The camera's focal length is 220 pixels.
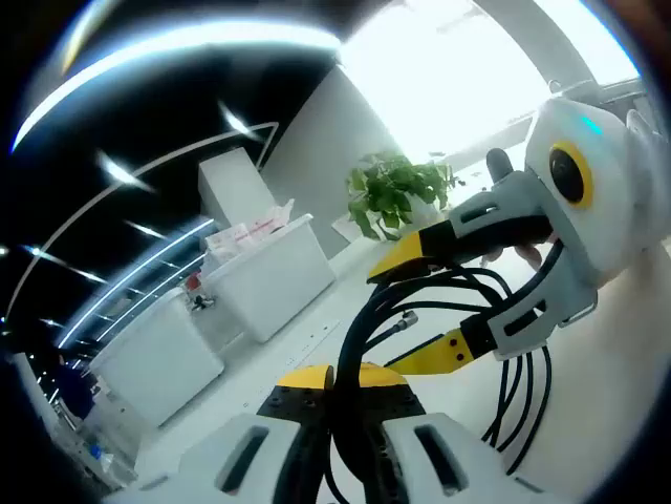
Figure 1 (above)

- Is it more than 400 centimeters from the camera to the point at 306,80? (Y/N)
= N
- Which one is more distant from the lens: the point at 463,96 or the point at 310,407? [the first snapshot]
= point at 463,96
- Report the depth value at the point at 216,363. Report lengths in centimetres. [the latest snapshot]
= 50.6
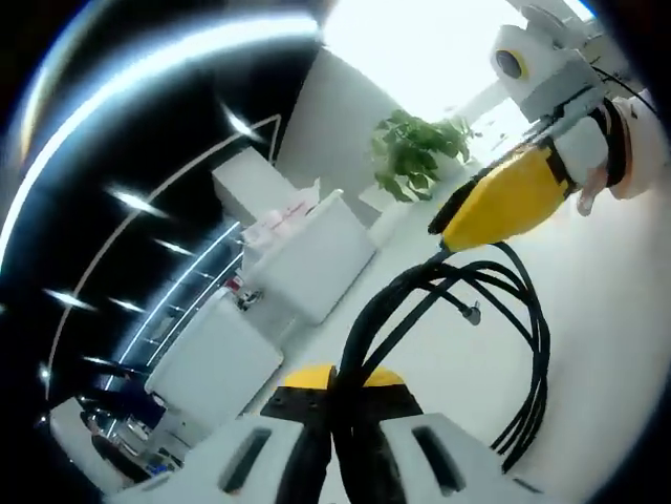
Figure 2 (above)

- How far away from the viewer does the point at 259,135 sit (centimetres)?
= 294.2
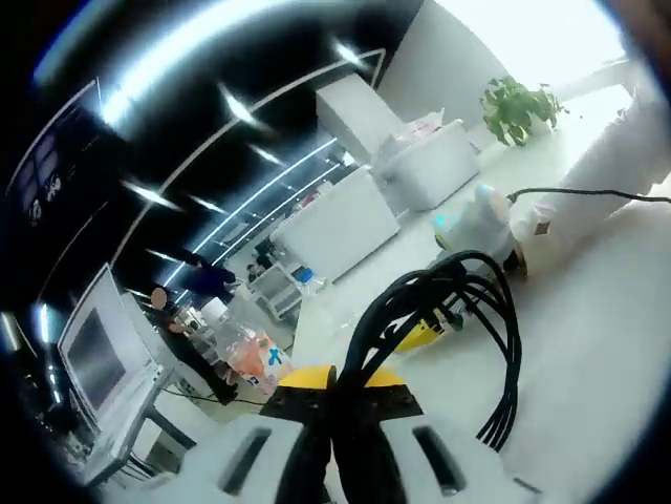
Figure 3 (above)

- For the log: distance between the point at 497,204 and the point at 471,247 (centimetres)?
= 4.7
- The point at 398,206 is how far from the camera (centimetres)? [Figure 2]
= 107.1
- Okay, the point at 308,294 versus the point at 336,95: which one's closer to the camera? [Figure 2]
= point at 308,294
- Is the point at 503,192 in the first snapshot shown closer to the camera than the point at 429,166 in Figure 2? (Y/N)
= Y
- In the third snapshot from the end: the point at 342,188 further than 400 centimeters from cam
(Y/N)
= N
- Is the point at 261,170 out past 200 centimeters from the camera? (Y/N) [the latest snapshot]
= Y
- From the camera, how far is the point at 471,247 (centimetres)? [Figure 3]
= 17.9
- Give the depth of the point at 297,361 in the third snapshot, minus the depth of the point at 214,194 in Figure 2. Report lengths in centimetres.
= -283.8
